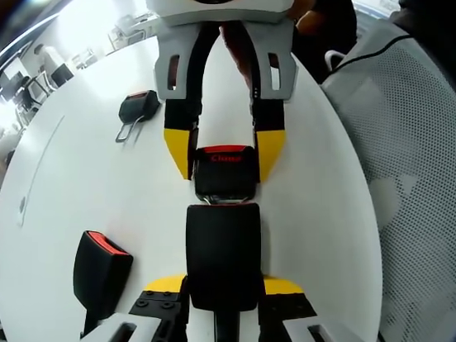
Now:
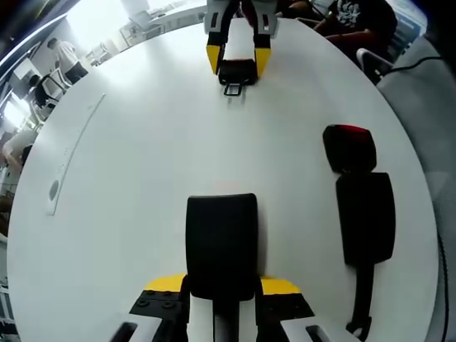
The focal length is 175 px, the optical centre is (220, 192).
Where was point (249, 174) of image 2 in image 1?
[130, 195]
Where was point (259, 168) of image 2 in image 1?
[139, 189]
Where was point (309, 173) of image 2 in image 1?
[186, 193]
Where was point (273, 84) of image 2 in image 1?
hidden
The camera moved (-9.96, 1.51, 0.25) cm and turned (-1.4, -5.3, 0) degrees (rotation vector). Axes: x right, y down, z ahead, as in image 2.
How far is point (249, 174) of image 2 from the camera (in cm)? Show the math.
Same point in image 1: (130, 195)
Lens distortion: too large to triangulate
Depth ≈ 16.0 cm
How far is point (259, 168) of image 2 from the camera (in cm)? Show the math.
Same point in image 1: (139, 189)
Lens distortion: too large to triangulate
Depth ≈ 16.0 cm
